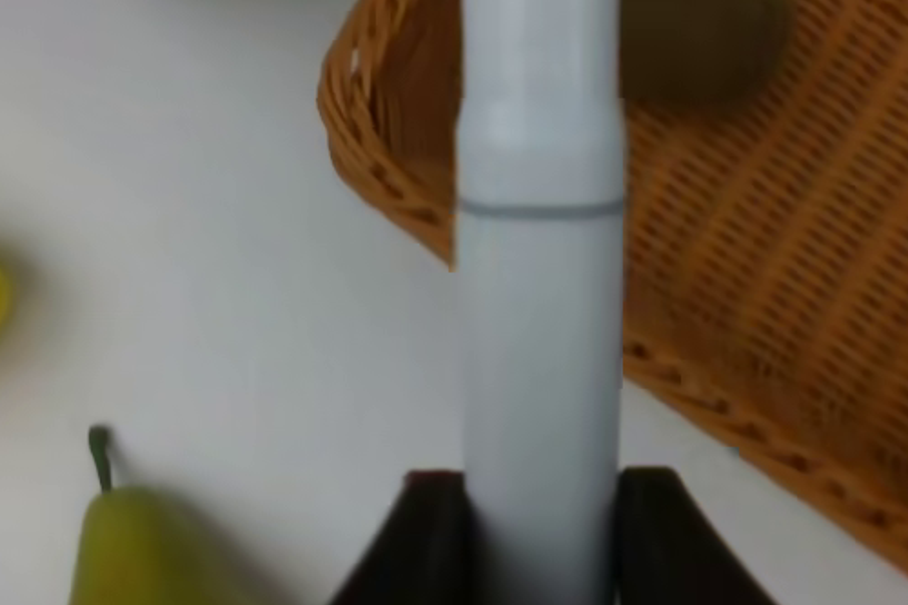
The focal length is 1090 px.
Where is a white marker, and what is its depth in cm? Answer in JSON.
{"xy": [540, 126], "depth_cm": 9.4}
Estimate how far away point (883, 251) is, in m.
0.36
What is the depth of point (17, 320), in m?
0.34
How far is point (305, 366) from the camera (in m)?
0.35
